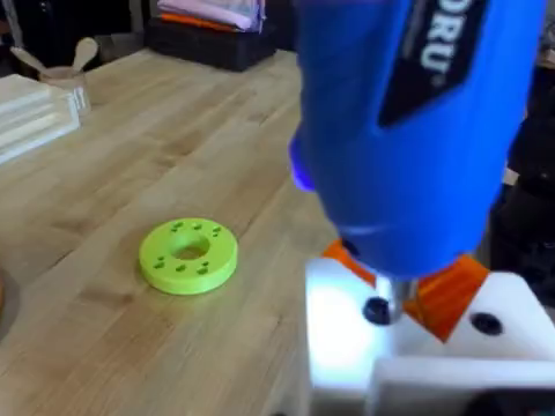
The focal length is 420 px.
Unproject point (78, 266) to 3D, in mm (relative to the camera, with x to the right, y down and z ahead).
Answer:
(-184, 54, 391)

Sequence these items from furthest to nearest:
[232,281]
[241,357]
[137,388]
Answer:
[232,281] → [241,357] → [137,388]

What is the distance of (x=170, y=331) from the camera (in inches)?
13.36

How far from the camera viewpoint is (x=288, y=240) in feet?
1.446

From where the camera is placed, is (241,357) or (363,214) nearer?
(363,214)

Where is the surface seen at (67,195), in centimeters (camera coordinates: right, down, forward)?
(-23.6, -1.4, 47.8)

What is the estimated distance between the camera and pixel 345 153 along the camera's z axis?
0.344 feet

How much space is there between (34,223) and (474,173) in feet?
1.468

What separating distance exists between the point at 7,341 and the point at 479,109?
0.361m

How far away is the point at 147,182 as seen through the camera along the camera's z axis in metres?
0.511

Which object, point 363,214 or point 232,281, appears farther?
point 232,281

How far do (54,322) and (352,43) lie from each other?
1.114 ft

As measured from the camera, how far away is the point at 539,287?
41.6 cm

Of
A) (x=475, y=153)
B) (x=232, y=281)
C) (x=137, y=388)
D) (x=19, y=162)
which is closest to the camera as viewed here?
(x=475, y=153)

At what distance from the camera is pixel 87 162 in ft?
1.766

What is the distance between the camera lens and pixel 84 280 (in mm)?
377

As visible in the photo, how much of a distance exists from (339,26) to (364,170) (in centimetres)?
3.4

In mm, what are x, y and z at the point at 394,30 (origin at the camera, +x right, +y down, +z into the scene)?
(24, -37, 87)

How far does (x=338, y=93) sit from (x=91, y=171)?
1.601ft

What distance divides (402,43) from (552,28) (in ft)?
8.233

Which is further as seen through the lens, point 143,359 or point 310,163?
point 143,359

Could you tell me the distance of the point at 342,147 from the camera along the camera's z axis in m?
0.104

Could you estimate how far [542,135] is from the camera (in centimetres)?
39.2
